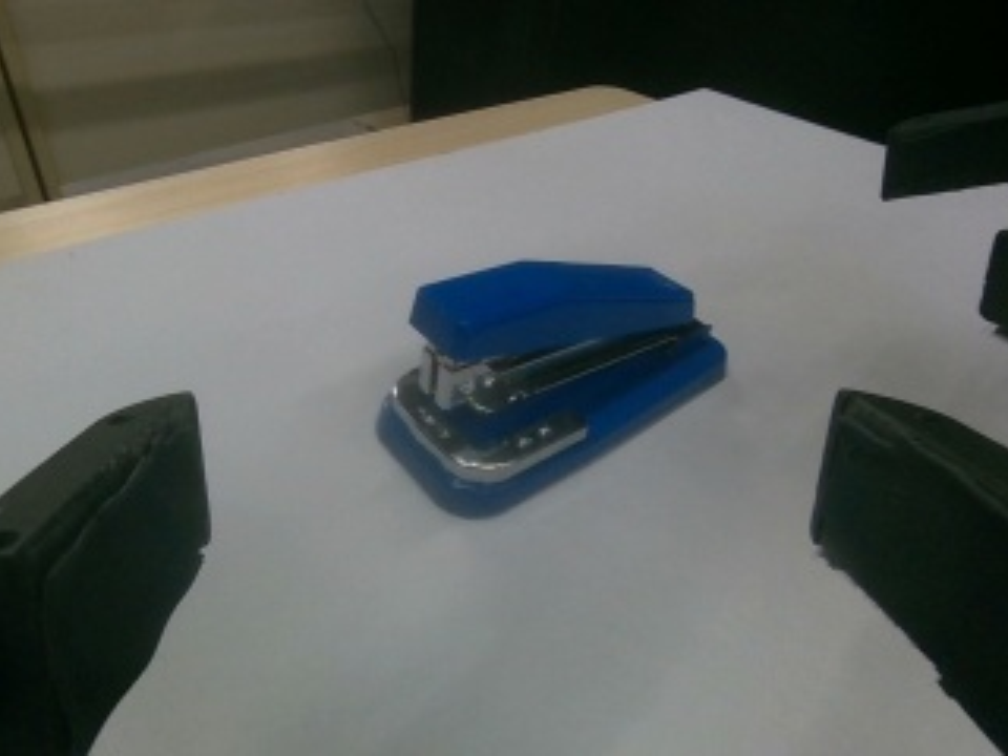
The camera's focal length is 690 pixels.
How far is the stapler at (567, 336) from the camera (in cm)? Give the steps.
Real span ≈ 11.7 cm
Endpoints: (385, 446), (666, 277)
Span in pixels = √((666 − 385)² + (446 − 277)²) = 328 px
Distance = focal length × real span / span in pixels = 690 × 11.7 / 328 = 24.6 cm
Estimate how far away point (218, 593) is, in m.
0.179
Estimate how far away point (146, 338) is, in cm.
26.2
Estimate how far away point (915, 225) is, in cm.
38.5
